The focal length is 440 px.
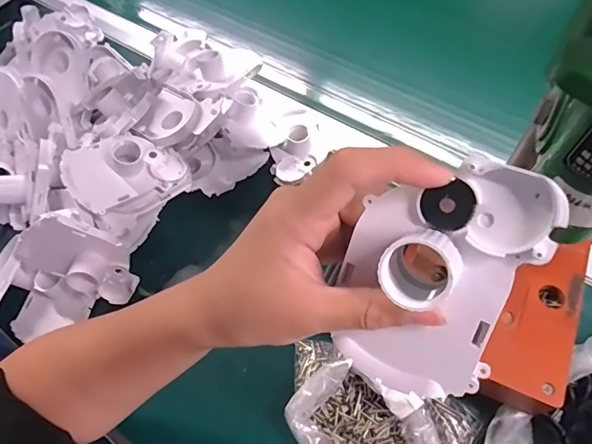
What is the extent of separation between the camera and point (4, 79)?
1.521 ft

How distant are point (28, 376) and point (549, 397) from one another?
0.339 metres

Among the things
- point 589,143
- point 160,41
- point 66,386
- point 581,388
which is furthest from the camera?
point 160,41

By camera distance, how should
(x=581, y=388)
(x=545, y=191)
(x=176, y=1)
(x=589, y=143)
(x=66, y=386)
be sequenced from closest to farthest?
(x=545, y=191)
(x=589, y=143)
(x=66, y=386)
(x=581, y=388)
(x=176, y=1)

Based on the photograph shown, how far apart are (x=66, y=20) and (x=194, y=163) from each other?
0.993ft

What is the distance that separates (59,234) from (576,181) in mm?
364

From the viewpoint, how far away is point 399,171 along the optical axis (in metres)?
0.161

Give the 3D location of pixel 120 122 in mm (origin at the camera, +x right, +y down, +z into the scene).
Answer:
(-168, -96, 419)

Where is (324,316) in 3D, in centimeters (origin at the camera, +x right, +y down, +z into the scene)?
(1.2, 3.9, 18.1)

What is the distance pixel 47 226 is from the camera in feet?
1.170

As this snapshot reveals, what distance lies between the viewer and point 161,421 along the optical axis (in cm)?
35.6

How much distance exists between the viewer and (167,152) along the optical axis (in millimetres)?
426

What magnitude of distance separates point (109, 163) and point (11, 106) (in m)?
0.153

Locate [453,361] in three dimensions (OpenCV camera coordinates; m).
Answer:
(0.065, 0.058, 0.181)

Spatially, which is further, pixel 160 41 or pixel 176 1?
pixel 176 1

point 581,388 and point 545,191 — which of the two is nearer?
point 545,191

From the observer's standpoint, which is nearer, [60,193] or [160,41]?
[60,193]

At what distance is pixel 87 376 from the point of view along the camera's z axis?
260 millimetres

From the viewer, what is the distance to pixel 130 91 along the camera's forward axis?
0.512 meters

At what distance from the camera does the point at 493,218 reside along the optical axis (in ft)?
0.548

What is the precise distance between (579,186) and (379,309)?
11.3 cm

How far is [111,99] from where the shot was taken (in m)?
0.444
